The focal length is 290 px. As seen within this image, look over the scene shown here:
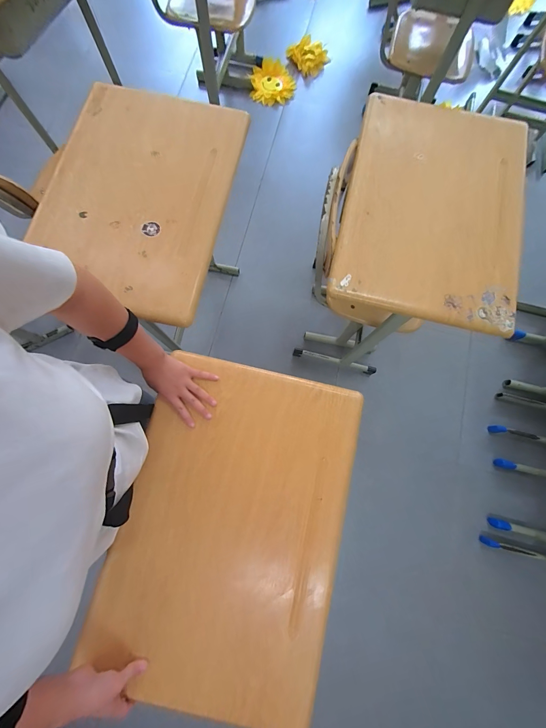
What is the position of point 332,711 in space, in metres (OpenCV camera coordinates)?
(0.239, 1.400, 1.183)

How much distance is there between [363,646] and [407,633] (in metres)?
0.203

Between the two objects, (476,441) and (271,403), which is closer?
(271,403)

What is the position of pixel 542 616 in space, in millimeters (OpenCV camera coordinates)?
(1185, 1110, 1290)

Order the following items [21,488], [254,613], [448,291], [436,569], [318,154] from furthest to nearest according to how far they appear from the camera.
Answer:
[318,154], [436,569], [448,291], [254,613], [21,488]

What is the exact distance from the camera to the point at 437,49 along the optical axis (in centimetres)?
129.2

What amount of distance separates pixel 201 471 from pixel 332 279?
1.602 ft

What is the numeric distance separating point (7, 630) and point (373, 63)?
7.290 ft

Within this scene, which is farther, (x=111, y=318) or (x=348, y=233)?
(x=348, y=233)

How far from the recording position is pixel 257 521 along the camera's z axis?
55.4 cm

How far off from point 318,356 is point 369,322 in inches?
16.50

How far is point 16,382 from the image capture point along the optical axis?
192 mm

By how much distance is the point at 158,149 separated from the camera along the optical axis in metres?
0.721

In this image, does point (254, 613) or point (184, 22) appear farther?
point (184, 22)

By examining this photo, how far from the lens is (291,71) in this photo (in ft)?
6.367

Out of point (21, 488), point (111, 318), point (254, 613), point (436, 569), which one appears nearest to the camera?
point (21, 488)

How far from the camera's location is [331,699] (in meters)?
1.215

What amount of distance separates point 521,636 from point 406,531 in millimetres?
571

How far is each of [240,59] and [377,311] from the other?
6.866 feet

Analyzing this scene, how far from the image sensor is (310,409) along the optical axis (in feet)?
1.954

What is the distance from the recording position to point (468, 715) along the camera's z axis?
122.4 cm

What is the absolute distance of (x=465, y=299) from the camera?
0.648 metres

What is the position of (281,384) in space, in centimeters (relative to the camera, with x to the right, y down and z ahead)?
(1.8, 4.2, 60.9)
